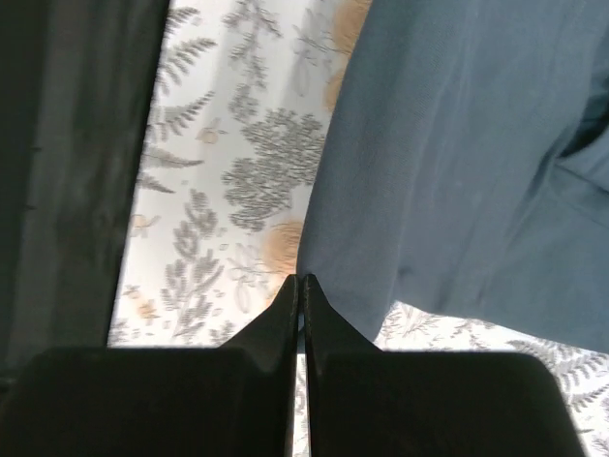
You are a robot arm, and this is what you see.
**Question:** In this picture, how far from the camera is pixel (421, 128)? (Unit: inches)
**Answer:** Maybe 7.8 inches.

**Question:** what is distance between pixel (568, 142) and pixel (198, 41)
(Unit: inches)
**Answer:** That's roughly 9.6 inches.

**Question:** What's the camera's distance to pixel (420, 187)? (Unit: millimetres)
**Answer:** 236 millimetres from the camera.

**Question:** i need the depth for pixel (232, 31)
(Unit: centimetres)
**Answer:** That's 23.0 centimetres.

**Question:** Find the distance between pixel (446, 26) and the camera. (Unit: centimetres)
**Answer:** About 19.2 centimetres.

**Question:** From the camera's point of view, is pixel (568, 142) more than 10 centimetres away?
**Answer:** yes

